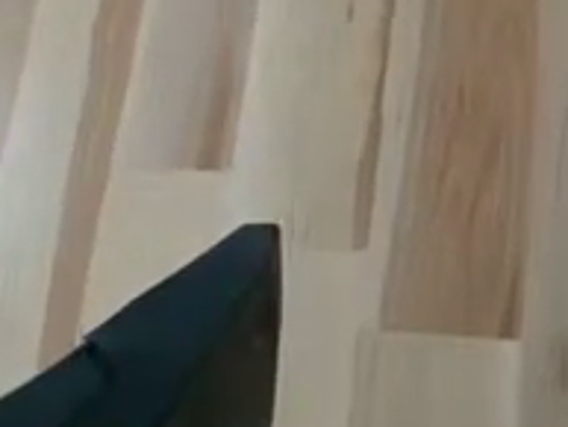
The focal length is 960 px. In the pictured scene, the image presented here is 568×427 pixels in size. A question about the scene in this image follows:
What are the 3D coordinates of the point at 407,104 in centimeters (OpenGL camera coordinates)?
(3.5, 3.1, -26.4)

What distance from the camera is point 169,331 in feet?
0.263

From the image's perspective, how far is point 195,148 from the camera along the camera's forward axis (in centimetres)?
29.1

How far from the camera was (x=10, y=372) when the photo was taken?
29.9 cm

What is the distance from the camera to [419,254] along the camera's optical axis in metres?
0.251

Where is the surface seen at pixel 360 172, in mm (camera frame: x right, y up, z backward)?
(22, 12, -265)

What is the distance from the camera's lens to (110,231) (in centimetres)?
29.6

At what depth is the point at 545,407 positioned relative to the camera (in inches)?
8.98

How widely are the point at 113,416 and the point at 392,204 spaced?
197mm

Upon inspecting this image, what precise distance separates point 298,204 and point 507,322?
0.224ft

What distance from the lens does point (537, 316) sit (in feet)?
0.767

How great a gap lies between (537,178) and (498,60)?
36 millimetres

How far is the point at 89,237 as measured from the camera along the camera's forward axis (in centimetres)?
29.9

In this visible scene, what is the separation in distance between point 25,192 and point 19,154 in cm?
1.4

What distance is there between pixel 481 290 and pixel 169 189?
0.331 ft

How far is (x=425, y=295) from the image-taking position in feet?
0.813

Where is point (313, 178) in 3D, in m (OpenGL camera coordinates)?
(0.009, 0.010, -0.271)

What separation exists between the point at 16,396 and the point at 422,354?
7.23 inches
